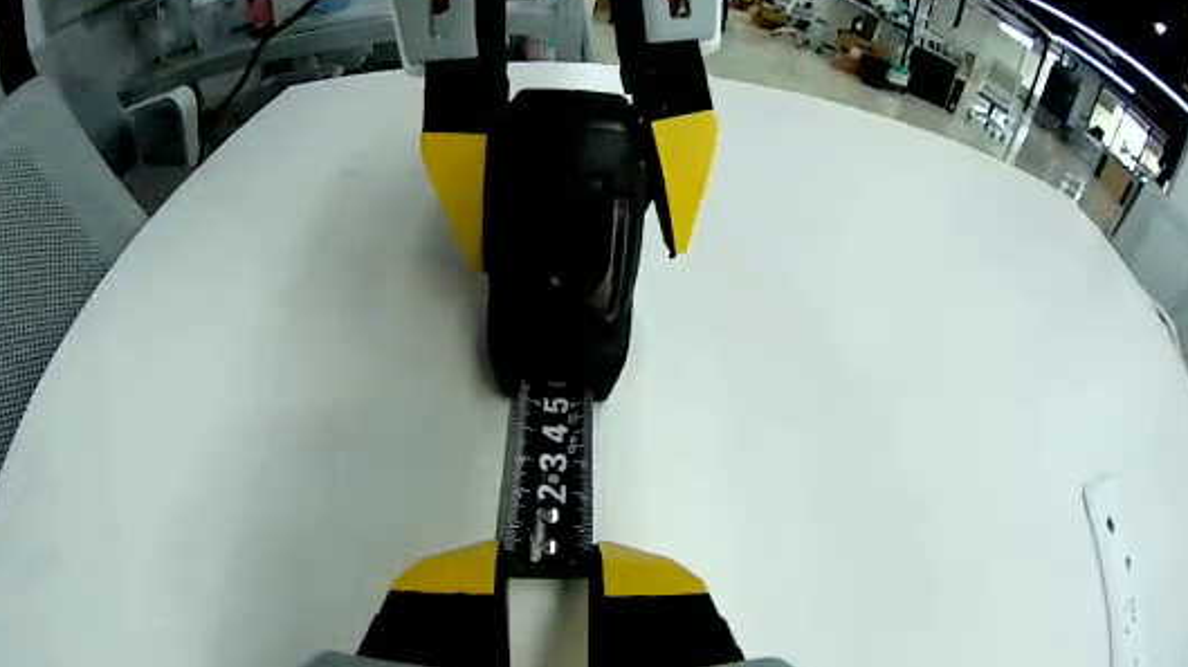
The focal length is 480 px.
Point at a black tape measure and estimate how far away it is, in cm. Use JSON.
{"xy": [544, 519], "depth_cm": 12.1}
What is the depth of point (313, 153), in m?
0.283
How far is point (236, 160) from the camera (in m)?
0.287
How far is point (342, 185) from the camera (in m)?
0.252
